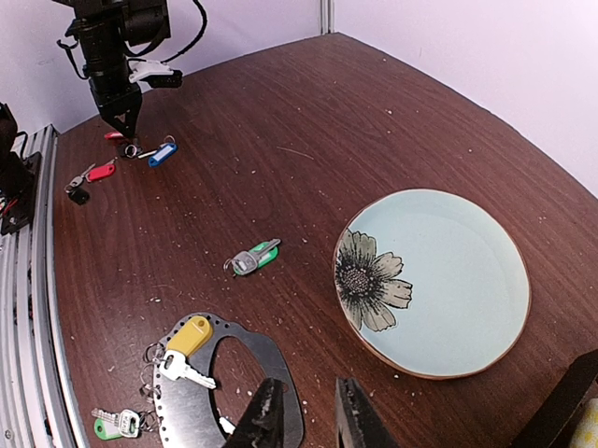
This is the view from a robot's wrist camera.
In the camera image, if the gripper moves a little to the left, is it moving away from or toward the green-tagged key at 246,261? Toward.
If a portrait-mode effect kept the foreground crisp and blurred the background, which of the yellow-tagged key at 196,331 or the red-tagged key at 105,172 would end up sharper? The yellow-tagged key.
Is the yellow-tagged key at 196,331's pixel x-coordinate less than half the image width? Yes.
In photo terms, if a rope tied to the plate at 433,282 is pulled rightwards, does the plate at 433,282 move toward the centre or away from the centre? Away from the centre.
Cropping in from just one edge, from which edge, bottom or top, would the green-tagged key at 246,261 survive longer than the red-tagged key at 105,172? Top.
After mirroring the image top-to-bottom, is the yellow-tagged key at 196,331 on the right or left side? Left.
